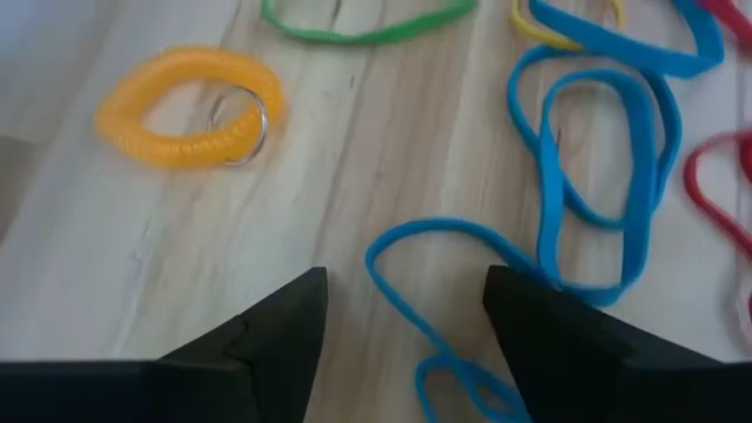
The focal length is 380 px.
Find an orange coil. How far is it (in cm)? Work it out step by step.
Pixel: (192, 62)
Opposite edges: (100, 107), (283, 107)
Size in pixels = 283 - 100 = 183 px
True size ~ 5.7 cm
Distance = focal length * true size / size in pixels = 380 * 5.7 / 183 = 11.8 cm
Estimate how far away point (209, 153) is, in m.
0.111
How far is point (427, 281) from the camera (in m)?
0.104
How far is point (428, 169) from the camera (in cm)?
11.2
